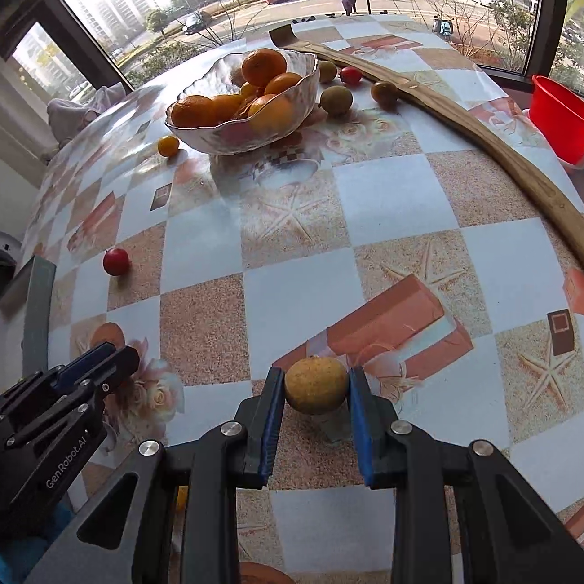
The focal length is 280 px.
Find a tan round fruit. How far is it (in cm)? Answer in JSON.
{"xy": [317, 382], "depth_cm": 10.6}
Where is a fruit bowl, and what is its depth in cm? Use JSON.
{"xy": [289, 108], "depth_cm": 14.7}
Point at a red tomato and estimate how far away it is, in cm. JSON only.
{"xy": [349, 76], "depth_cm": 18.4}
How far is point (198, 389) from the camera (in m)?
0.147
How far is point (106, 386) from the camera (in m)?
0.120
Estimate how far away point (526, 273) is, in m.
0.126
